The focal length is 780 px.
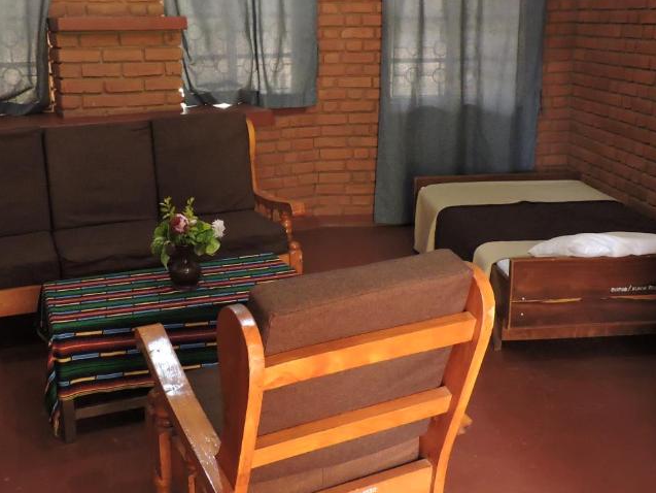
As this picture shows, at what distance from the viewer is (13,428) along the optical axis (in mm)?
2963

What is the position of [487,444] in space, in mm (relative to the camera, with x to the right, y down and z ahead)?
(580, 716, 2925)

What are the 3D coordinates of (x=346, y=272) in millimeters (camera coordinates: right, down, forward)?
(40, 58, 1748)

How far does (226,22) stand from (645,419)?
331cm

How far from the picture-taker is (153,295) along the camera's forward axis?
312 cm

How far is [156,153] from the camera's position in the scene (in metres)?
4.21

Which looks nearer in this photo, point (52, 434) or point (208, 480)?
point (208, 480)

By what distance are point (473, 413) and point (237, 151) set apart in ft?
6.66

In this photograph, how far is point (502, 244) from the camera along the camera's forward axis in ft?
12.7

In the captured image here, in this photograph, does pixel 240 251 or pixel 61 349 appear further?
pixel 240 251

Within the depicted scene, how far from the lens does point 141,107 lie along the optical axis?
4.56 metres

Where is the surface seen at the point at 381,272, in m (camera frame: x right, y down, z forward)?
(0.12, 0.06, 1.76)

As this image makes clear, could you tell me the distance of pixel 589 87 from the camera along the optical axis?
17.4 feet

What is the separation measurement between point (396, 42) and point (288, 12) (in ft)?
2.51

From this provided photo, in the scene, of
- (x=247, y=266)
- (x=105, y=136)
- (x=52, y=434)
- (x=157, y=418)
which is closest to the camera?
(x=157, y=418)

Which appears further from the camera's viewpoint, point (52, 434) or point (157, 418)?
point (52, 434)

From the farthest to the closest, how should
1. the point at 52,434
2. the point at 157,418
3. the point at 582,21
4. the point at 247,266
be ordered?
the point at 582,21 > the point at 247,266 > the point at 52,434 > the point at 157,418

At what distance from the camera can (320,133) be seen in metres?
5.42

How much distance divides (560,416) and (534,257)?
67cm

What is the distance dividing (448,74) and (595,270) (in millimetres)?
2308

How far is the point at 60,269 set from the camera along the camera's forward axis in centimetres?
353

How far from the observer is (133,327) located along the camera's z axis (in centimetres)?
291

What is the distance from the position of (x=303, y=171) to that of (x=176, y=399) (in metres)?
3.52
